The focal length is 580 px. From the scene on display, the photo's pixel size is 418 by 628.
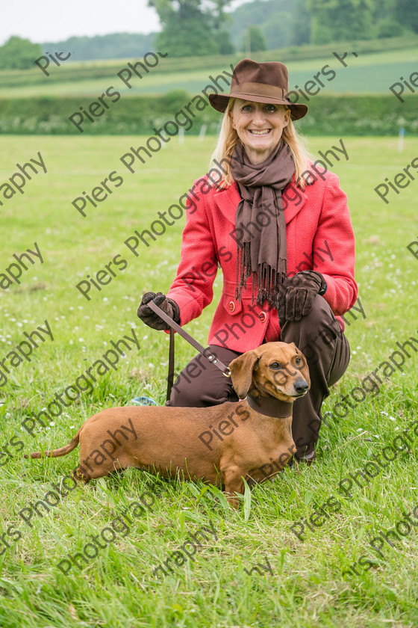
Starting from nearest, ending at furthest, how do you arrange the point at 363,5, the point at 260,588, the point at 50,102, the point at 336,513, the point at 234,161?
the point at 260,588
the point at 336,513
the point at 234,161
the point at 50,102
the point at 363,5

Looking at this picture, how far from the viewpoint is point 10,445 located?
11.1ft

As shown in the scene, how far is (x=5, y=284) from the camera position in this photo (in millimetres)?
6824

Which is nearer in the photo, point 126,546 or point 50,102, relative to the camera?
point 126,546

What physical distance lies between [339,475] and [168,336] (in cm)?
248

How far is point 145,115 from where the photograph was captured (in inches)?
1400

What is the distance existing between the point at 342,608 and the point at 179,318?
1733 mm

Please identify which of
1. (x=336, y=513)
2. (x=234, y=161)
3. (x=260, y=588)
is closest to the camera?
(x=260, y=588)

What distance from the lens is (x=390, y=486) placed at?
109 inches

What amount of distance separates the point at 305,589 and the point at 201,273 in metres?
1.95

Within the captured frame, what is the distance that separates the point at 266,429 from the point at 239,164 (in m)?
1.52

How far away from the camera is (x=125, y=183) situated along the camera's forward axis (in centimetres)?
1589

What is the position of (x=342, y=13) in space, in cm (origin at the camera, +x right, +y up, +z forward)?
(1573, 3538, 6862)

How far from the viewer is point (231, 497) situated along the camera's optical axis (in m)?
2.77

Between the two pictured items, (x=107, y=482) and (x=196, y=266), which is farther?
(x=196, y=266)

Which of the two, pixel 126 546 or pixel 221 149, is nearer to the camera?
pixel 126 546

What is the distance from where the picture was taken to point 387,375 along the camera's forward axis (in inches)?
161

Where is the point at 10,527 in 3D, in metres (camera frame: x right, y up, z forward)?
(-0.90, -0.97, 2.63)

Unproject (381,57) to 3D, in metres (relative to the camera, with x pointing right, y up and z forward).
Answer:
(16.29, 24.18, 54.81)

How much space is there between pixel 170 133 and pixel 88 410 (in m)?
29.4

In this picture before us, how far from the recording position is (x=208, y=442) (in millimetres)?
2875

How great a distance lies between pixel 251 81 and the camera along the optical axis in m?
3.22

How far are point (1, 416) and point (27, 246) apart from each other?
536 cm
